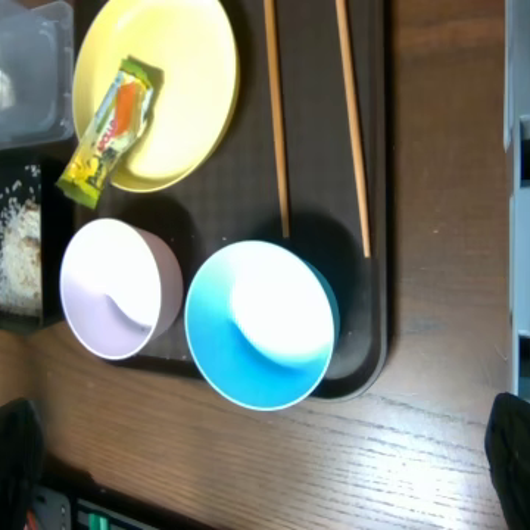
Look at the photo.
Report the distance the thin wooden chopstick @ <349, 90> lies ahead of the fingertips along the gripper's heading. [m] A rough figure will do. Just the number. 0.29
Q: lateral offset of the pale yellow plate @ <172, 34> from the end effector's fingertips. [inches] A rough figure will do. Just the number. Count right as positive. -3
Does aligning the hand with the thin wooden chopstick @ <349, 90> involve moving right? yes
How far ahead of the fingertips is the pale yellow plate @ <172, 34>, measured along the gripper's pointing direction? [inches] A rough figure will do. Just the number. 15
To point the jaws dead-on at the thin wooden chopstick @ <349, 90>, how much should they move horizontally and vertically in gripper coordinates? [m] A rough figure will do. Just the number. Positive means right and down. [0.07, -0.04]
